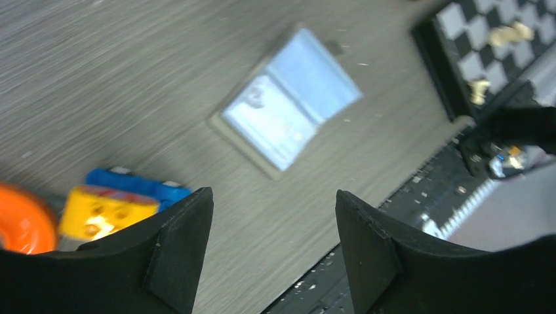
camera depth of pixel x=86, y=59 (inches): 10.2
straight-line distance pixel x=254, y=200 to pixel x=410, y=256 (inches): 10.7
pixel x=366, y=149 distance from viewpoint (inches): 15.1
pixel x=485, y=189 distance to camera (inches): 18.7
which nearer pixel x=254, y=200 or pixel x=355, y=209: pixel x=355, y=209
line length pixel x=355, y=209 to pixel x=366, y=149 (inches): 11.4
